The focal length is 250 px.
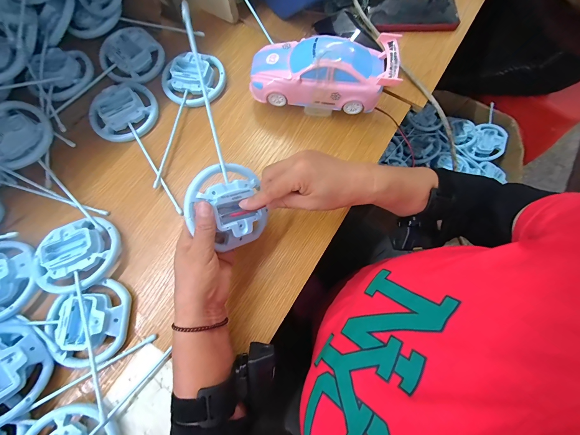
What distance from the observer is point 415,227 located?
0.316m

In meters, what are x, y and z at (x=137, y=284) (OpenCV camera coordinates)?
(-0.206, 0.091, 0.336)

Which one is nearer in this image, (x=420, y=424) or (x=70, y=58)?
(x=420, y=424)

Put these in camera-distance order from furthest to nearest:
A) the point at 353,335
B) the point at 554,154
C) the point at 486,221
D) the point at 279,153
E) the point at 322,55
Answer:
1. the point at 554,154
2. the point at 279,153
3. the point at 322,55
4. the point at 486,221
5. the point at 353,335

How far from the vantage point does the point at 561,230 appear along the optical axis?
176mm

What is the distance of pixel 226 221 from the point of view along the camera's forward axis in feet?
0.923

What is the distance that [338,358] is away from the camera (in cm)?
23.1

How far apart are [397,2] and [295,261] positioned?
53.6cm

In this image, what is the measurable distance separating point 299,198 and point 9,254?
40.6 centimetres

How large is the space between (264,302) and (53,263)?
266 millimetres

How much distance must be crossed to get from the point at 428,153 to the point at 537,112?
0.920 ft

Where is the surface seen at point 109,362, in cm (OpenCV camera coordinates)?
(-20.8, 16.7, 28.6)

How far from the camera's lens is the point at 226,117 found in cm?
40.5

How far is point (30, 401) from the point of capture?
27.6 centimetres

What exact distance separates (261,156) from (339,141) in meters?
0.132

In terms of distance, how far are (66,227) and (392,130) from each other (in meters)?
0.496

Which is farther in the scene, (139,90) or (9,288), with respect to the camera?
(139,90)

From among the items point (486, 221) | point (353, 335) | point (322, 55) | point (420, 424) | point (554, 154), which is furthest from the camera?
point (554, 154)

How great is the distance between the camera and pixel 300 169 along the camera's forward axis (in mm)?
256

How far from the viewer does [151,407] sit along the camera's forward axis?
29.2cm

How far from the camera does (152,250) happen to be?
0.351 metres

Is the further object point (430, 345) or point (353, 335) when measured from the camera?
point (353, 335)

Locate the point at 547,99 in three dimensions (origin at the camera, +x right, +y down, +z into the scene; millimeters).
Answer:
(650, -298, 629)
